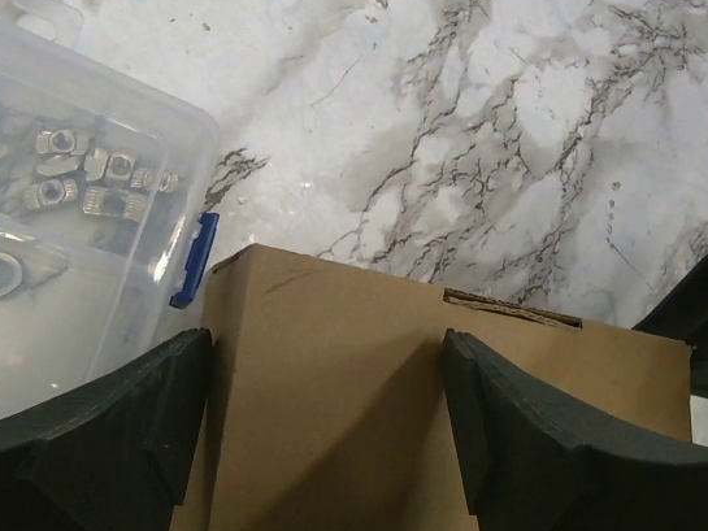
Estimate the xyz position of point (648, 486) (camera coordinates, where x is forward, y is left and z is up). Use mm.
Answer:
(49, -29, -22)

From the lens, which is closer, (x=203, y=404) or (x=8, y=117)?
(x=203, y=404)

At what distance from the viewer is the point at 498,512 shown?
0.10 metres

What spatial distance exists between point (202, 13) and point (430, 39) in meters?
0.11

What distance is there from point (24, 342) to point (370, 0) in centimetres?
20.0

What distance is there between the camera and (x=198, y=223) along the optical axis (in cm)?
18.4

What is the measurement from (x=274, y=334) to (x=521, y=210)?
6.75 inches

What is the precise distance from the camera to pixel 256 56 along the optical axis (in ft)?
0.68

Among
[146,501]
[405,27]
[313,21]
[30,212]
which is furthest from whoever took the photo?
[405,27]

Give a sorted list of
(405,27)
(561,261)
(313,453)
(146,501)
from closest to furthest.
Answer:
(146,501), (313,453), (405,27), (561,261)

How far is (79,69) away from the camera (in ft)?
0.57

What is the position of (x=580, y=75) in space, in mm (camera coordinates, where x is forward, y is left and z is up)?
(296, -130, 109)

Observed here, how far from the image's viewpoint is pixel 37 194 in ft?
0.54

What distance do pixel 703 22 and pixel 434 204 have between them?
0.948 feet

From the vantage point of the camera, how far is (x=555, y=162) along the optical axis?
0.28 meters

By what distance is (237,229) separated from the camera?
0.628 feet

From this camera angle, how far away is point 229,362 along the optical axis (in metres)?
0.13

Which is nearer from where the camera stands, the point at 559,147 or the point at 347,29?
the point at 347,29

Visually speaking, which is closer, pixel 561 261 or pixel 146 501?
pixel 146 501

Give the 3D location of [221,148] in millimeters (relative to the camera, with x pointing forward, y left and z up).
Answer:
(194, 50, 44)

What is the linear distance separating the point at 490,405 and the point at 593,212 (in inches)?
8.53

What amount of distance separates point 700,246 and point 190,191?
12.35 inches

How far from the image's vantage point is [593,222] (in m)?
0.28
